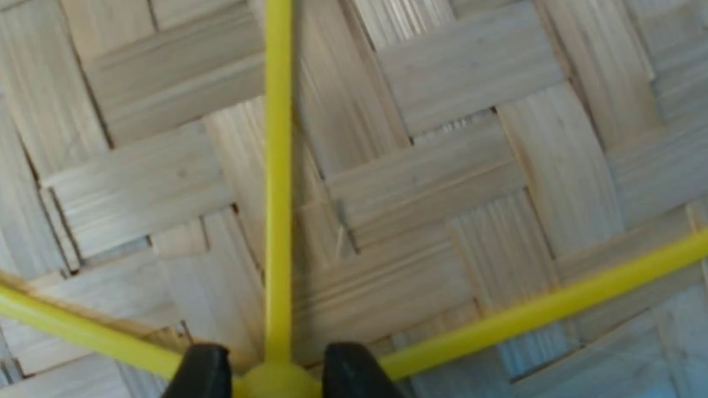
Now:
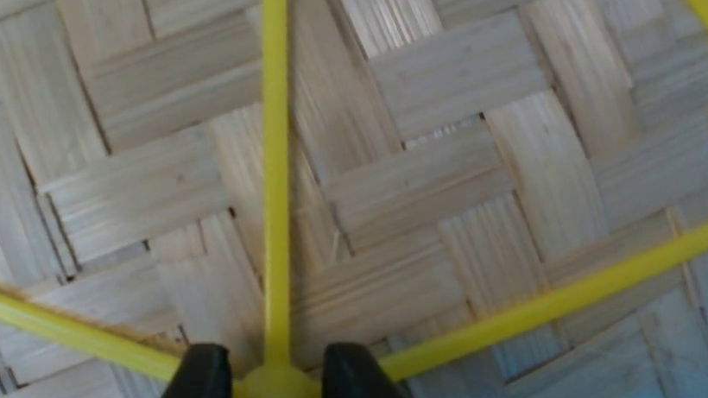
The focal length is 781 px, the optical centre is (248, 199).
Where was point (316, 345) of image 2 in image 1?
moved
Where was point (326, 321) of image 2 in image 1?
moved
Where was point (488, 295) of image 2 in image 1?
moved
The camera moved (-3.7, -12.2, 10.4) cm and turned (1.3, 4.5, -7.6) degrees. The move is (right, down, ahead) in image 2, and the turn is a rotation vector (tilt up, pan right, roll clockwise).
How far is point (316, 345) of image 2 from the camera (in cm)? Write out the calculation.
Same point in image 1: it moved, so can't triangulate
Estimated depth ≈ 13.6 cm
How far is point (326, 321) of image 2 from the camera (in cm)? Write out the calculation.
Same point in image 1: it moved, so can't triangulate
Estimated depth ≈ 13.7 cm
